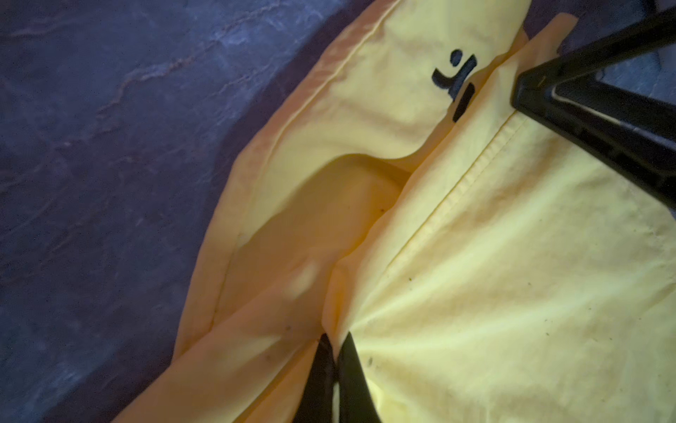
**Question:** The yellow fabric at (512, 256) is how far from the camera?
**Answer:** 111 mm.

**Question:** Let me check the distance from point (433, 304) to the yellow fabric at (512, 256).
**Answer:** Approximately 44 mm.

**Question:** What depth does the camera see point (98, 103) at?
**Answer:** It's roughly 89 mm from the lens.

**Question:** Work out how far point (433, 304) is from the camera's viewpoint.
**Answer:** I'd say 104 mm.

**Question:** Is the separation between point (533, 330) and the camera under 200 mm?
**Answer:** yes

